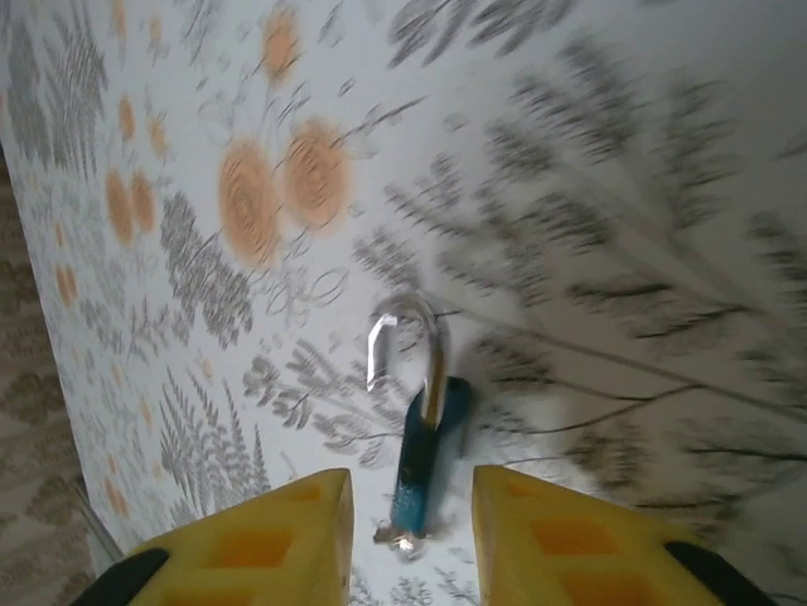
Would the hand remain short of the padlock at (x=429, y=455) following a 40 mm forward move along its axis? no
